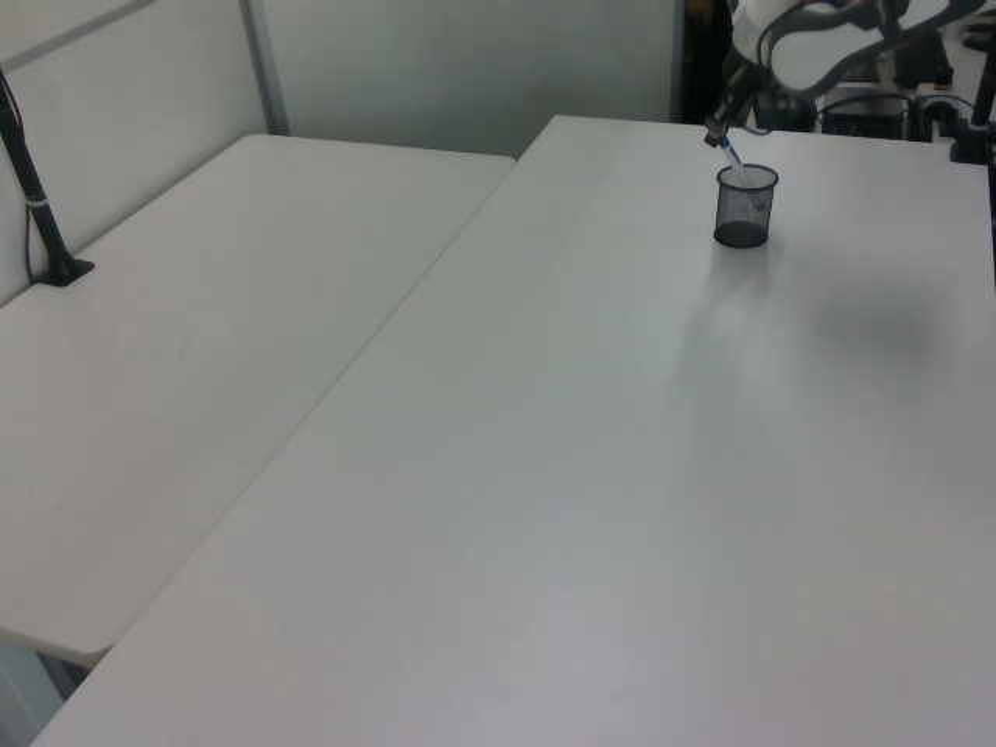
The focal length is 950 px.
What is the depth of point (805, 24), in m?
1.06
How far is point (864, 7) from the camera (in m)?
1.00
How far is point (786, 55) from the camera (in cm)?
107.8
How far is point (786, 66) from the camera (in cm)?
108.5
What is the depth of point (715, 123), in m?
1.31
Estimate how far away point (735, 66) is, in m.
1.25
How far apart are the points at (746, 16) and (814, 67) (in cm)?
17.3
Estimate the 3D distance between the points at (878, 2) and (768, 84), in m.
0.28
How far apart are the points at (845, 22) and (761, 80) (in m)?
0.23
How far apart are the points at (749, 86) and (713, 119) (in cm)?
6.3
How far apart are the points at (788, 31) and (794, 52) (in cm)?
2.4
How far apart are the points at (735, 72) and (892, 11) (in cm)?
28.8
